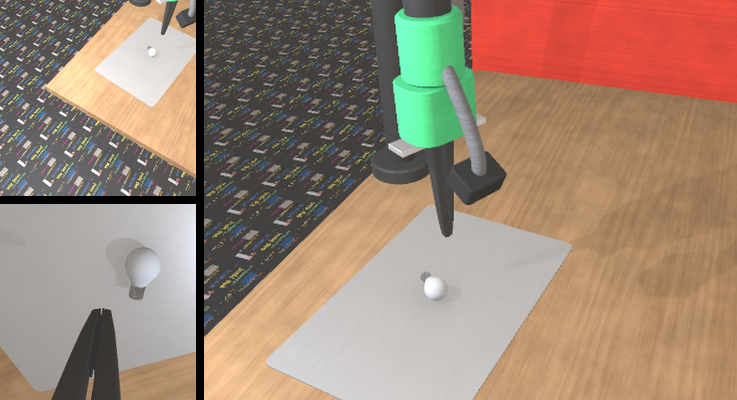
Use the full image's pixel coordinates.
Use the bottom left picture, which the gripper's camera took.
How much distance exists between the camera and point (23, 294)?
204 millimetres

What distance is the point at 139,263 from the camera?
0.489 feet

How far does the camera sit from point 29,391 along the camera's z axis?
0.270m

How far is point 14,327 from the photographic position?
0.224 m

